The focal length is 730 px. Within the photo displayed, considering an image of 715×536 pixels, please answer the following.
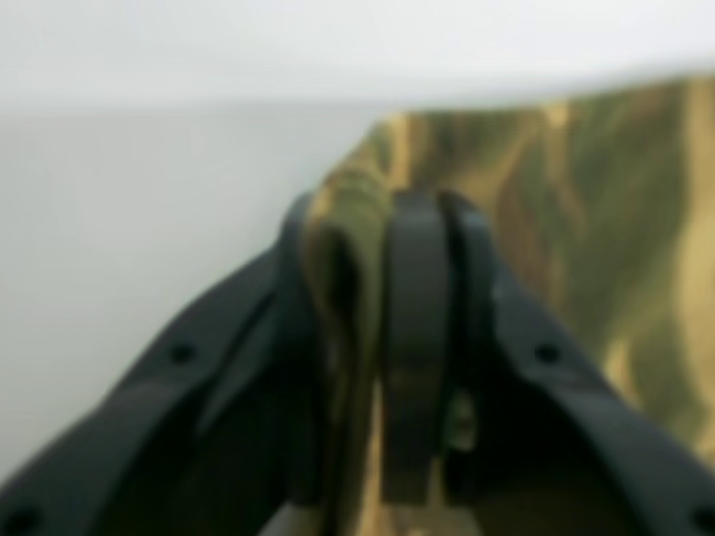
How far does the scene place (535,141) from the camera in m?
0.127

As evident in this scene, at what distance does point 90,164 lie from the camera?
0.366 feet

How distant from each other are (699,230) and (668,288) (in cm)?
1.3

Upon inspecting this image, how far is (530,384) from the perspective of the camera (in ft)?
0.265

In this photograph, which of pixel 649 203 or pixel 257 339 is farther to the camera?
pixel 649 203

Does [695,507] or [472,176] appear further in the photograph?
[472,176]

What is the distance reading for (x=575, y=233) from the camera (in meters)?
0.128

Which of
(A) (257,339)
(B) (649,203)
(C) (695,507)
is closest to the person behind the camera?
(C) (695,507)

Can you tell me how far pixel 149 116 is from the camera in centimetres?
11.3

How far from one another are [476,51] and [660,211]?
0.147ft

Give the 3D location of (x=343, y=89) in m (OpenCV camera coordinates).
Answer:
(-0.002, -0.029, 0.120)

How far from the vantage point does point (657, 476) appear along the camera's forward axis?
2.65 inches

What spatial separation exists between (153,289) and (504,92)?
0.068 meters

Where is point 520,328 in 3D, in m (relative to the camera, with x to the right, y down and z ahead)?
(0.020, 0.008, 0.090)

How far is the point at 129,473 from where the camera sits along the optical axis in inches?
2.70

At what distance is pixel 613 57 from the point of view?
133mm

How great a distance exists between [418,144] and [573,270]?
0.035 m

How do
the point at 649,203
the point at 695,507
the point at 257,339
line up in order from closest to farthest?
1. the point at 695,507
2. the point at 257,339
3. the point at 649,203

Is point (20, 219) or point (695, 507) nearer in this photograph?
point (695, 507)

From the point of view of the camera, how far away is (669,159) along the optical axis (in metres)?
0.134

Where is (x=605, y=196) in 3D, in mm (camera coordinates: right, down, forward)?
(44, -13, 130)

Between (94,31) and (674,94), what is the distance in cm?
10.2

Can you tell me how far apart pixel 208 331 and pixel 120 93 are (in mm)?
43
